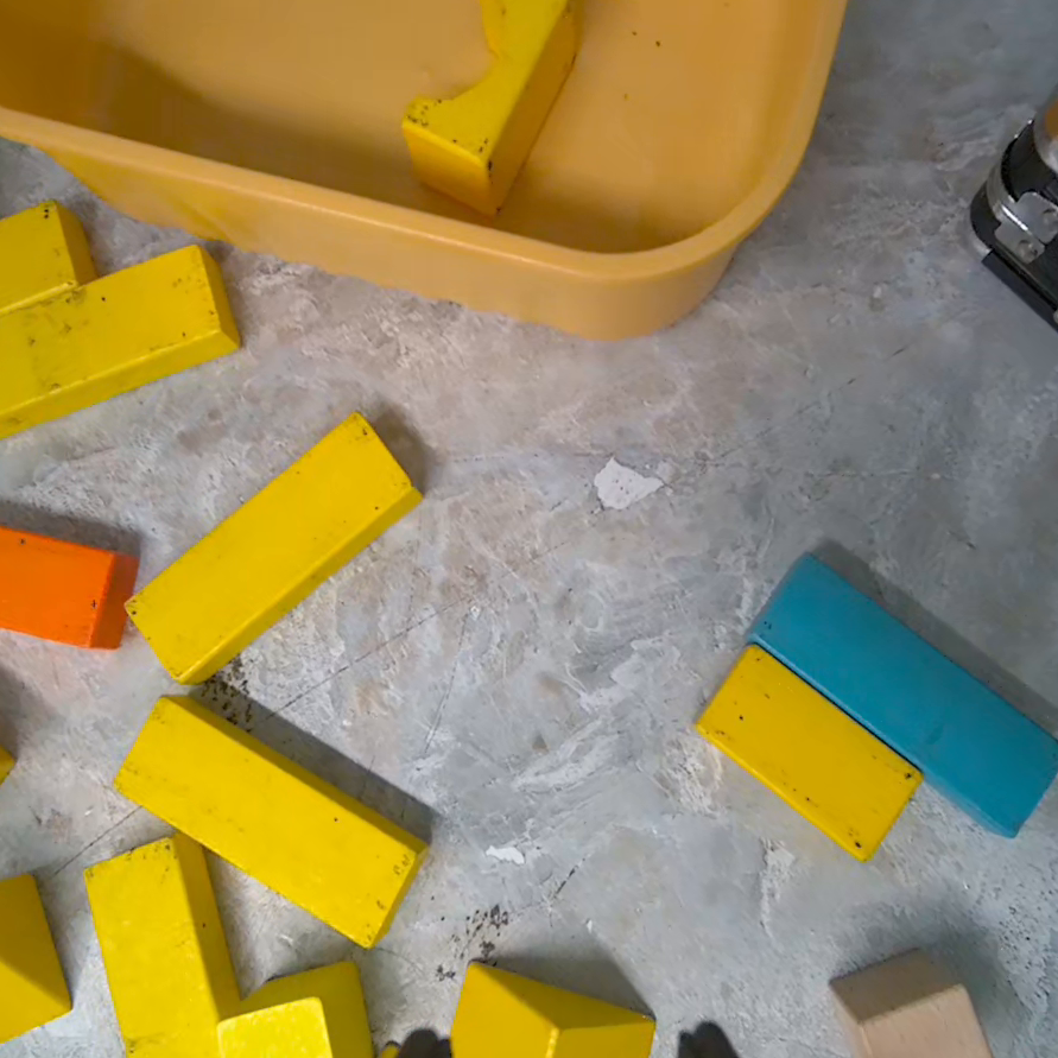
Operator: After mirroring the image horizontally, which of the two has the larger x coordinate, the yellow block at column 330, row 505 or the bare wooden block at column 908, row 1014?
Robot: The yellow block
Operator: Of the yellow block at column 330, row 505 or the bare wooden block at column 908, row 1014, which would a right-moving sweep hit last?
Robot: The bare wooden block
